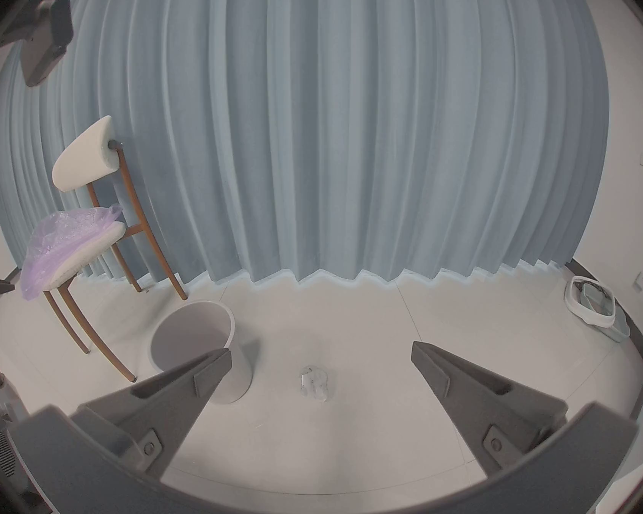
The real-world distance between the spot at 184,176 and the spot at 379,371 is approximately 92.5 centimeters.
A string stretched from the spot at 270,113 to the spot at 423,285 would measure 91.5 centimeters.
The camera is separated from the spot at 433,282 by 82.4 centimeters.
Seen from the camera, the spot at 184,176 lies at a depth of 58.7 centimeters.
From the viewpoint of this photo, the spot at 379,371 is 52.8 centimeters away.
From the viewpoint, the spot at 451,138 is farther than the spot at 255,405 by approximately 7.2 centimeters.
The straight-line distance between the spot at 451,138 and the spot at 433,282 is 60.6 centimeters.
